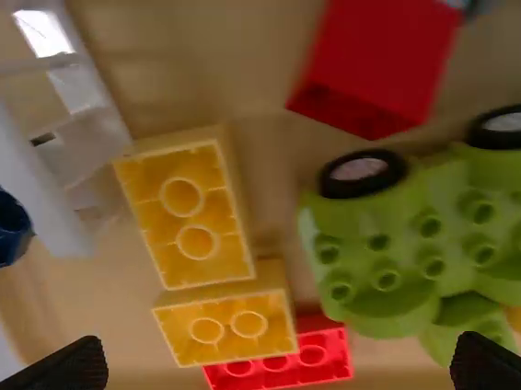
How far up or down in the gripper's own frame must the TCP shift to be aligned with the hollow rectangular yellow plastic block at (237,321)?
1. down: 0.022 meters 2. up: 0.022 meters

1. down: 0.022 meters

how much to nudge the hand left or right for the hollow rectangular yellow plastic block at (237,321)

left: 0.016 meters

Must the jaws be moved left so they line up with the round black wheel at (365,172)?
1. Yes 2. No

2. No

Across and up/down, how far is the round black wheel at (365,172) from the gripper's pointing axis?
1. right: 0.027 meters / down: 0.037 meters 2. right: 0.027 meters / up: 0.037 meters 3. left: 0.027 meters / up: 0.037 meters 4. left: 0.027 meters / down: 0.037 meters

2. right: 0.027 meters / up: 0.037 meters

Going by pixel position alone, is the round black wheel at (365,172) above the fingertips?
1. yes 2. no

1. yes

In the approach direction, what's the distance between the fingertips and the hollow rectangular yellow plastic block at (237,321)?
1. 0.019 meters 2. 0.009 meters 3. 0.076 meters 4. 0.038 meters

4. 0.038 meters

